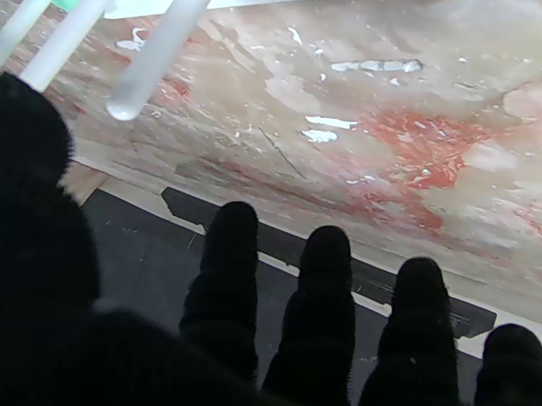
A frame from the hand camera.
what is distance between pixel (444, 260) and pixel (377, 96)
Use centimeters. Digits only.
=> 31
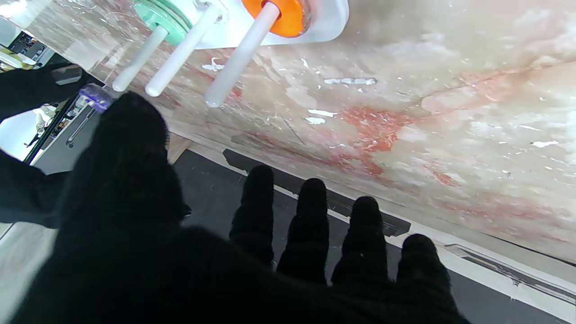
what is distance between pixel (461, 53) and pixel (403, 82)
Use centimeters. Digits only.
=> 5
